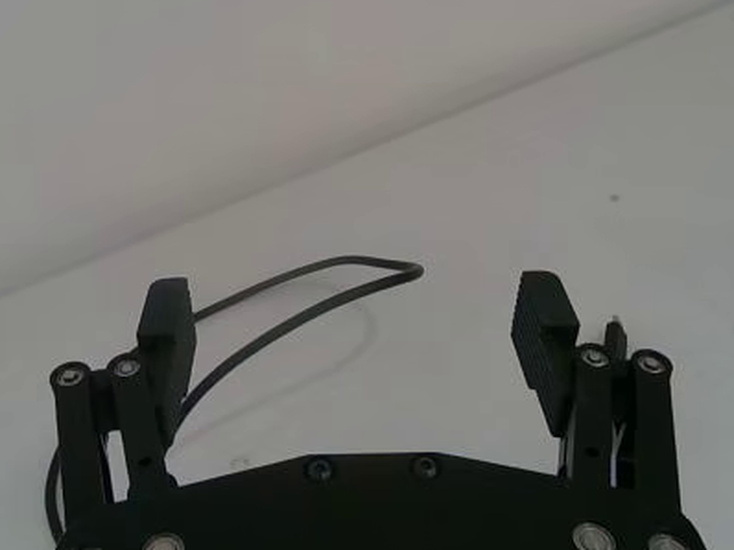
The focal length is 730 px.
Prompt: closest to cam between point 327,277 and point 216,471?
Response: point 216,471

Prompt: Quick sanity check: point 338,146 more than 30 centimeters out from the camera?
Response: Yes

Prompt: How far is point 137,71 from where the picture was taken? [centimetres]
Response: 49.1

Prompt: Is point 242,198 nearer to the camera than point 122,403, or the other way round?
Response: point 122,403

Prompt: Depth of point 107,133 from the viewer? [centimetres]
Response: 49.5

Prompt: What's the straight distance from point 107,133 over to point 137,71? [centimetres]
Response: 4.8

